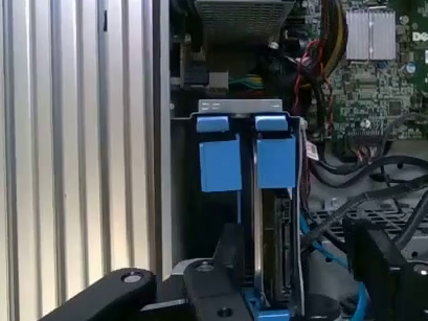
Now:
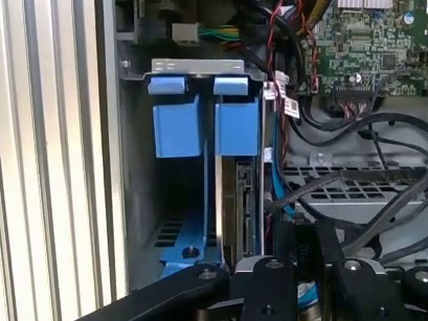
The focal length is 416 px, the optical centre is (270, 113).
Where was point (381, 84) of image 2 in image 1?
[389, 128]
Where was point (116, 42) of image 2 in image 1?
[170, 84]
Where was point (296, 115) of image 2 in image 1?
[316, 158]
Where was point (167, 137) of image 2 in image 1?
[212, 172]
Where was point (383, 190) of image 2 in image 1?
[401, 227]
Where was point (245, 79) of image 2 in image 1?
[283, 117]
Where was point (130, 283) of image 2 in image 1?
hidden
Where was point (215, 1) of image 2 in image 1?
[233, 55]
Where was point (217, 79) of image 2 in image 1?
[257, 117]
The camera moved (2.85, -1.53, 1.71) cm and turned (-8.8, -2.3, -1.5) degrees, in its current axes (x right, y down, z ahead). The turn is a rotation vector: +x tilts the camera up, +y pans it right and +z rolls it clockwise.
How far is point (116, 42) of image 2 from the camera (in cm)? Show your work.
In image 1: (170, 84)
Lens distortion: small
Corrected for the turn = (170, 84) rotated by (8.8, 2.3, 1.5) degrees = (187, 17)
Disparity in x = 187 - 116 = 71 px
Pixels from centre = 187 - 270 = -83 px
Depth = (focal length * move right - pixels from centre * move ahead) / disparity = (416 * 2.85 - (-83) * 1.71) / 71 = (1185.6 - (-141.93)) / 71 = 1327.53 / 71 = 18.7 cm
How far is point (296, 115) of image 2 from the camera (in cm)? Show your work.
In image 1: (316, 158)
Lens distortion: small
Corrected for the turn = (316, 158) rotated by (8.8, 2.3, 1.5) degrees = (332, 95)
Disparity in x = 332 - 296 = 36 px
Pixels from centre = 332 - 270 = 62 px
Depth = (focal length * move right - pixels from centre * move ahead) / disparity = (416 * 2.85 - 62 * 1.71) / 36 = (1185.6 - 106.02) / 36 = 1079.58 / 36 = 30.0 cm
